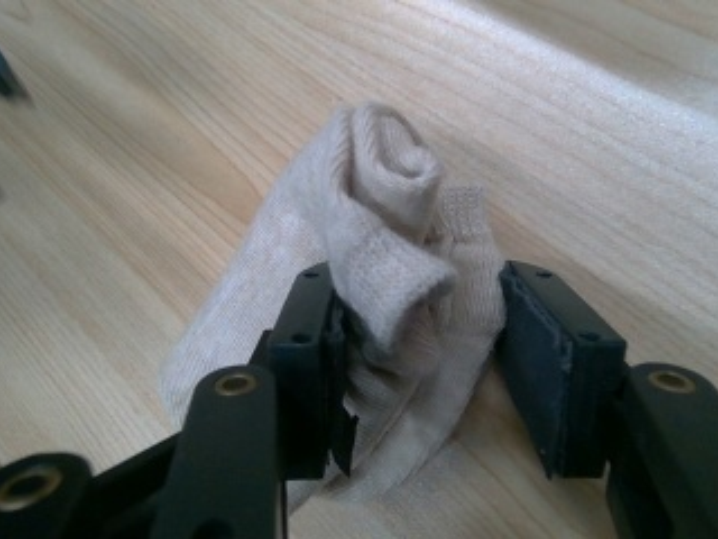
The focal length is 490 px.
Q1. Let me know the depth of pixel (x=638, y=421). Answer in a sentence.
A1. I'd estimate 6.1 cm.

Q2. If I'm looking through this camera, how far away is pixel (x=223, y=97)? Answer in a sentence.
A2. It's about 14.8 cm away.

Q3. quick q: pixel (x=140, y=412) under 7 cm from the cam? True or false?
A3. false

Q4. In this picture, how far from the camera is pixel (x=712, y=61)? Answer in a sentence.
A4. I'd say 9.8 cm.

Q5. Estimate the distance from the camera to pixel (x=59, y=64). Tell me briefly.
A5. Somewhere near 18.0 cm.

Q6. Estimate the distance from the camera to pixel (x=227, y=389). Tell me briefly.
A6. Roughly 6.7 cm from the viewpoint.

